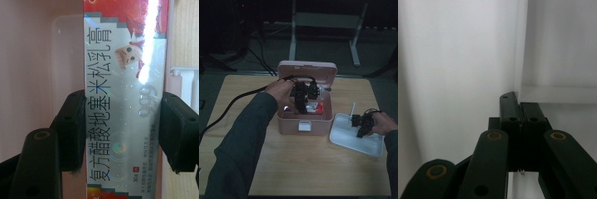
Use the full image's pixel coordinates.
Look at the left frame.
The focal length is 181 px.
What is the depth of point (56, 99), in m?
0.275
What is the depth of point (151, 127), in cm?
9.2
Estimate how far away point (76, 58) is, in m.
0.261
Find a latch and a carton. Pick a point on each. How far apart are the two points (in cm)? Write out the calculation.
Latch: pixel (187, 89), depth ≈ 14.7 cm
Carton: pixel (124, 74), depth ≈ 8.9 cm
Gap across the image ≈ 5.7 cm
Depth gap = 14.7 - 8.9 = 5.8 cm
Distance = √(gap across the image² + depth gap²) = √(5.7² + 5.8²) = 8.1 cm
